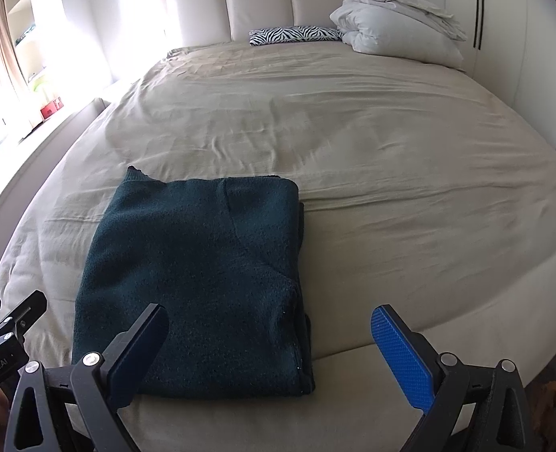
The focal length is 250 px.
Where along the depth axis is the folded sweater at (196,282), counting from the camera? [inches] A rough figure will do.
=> 8 inches
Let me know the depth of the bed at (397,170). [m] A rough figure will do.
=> 0.35 meters
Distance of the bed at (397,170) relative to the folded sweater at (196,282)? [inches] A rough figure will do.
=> 13 inches
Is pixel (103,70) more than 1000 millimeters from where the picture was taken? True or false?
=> True
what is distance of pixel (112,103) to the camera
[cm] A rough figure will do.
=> 75 centimeters
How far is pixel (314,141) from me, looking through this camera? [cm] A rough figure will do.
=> 40 centimeters
